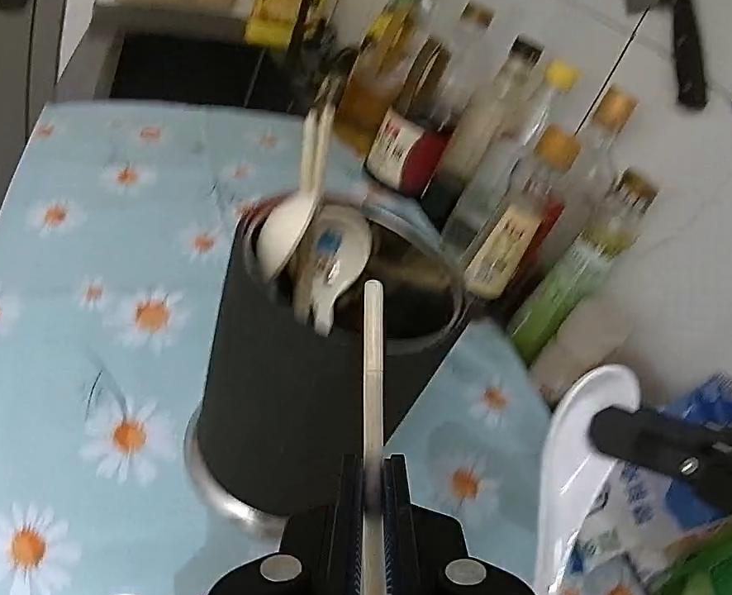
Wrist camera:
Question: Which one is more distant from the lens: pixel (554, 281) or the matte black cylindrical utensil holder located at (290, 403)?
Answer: Pixel (554, 281)

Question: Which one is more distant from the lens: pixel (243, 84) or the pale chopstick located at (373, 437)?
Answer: Pixel (243, 84)

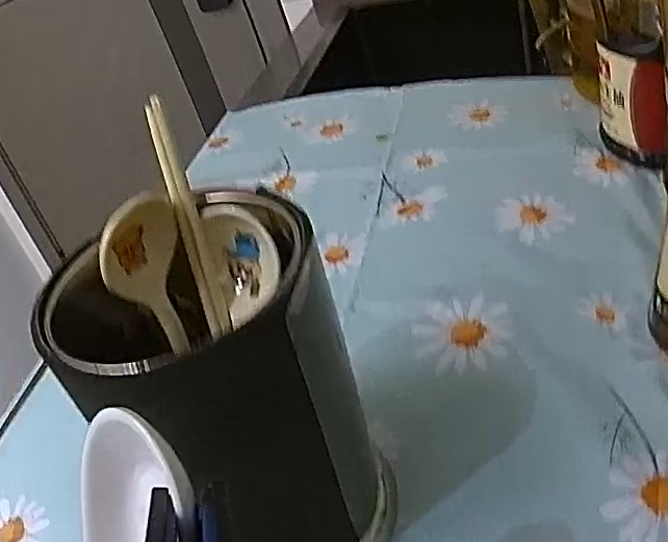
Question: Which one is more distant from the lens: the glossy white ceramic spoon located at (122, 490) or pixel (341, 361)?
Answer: Pixel (341, 361)

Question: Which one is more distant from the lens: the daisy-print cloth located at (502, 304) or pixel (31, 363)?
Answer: Pixel (31, 363)

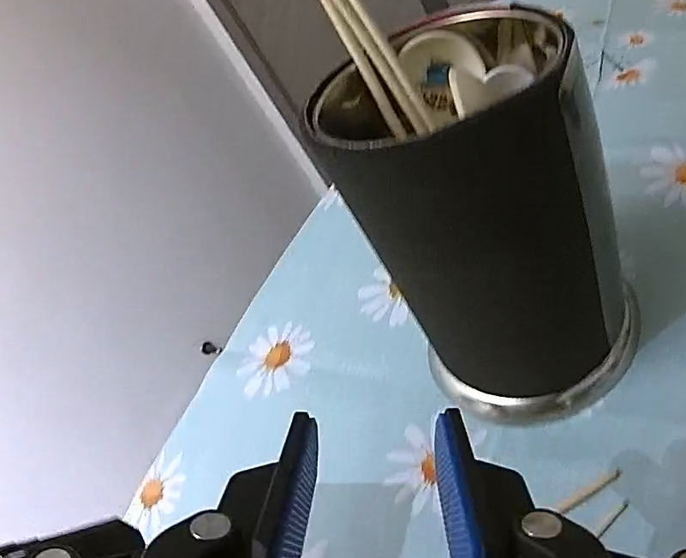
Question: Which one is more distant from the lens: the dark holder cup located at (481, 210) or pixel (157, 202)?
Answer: Pixel (157, 202)

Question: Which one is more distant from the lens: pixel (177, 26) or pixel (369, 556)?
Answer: Pixel (177, 26)

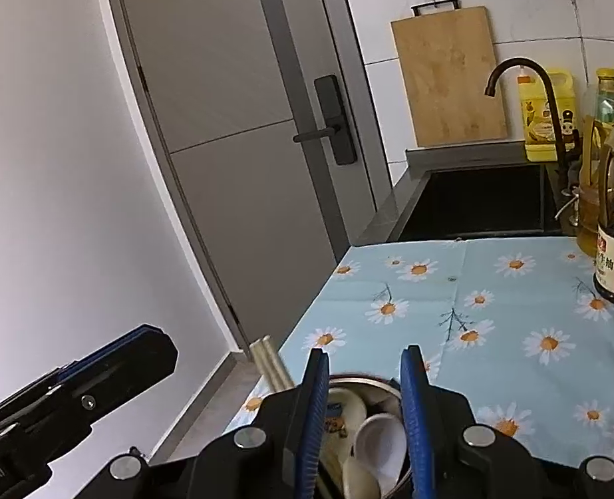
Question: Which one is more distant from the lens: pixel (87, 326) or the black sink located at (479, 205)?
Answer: Pixel (87, 326)

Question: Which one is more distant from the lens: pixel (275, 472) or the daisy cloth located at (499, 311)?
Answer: The daisy cloth located at (499, 311)

